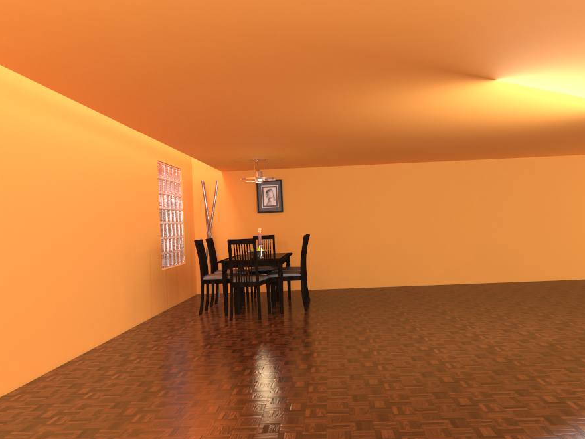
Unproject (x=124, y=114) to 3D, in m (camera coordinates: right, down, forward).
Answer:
(-1.14, -0.72, 4.05)

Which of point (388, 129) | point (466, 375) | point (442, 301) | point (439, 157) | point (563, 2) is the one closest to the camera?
point (563, 2)

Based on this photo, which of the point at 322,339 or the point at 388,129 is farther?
the point at 388,129

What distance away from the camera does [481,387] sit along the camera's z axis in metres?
3.13

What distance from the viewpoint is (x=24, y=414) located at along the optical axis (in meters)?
3.04

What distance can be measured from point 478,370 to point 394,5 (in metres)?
2.25

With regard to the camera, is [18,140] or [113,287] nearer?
[18,140]

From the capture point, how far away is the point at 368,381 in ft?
11.0

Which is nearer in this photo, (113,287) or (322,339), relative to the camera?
(322,339)

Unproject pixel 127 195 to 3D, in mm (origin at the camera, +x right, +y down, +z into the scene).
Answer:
(-1578, -228, 5663)

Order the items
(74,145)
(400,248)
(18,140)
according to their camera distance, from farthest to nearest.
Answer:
(400,248) > (74,145) > (18,140)

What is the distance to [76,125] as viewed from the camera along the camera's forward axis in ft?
15.0

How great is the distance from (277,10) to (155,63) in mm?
875

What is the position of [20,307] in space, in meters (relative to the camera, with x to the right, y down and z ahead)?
(-1.67, 0.54, 3.66)

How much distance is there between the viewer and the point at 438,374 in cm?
344

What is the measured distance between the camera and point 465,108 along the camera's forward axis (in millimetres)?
4295

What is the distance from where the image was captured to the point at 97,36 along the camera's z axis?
95.7 inches

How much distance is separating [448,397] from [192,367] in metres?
1.72

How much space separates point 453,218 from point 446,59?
5.45 m

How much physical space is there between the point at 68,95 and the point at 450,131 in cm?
336

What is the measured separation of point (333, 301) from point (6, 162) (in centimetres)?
417

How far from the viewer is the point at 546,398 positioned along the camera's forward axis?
289cm

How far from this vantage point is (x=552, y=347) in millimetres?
3984
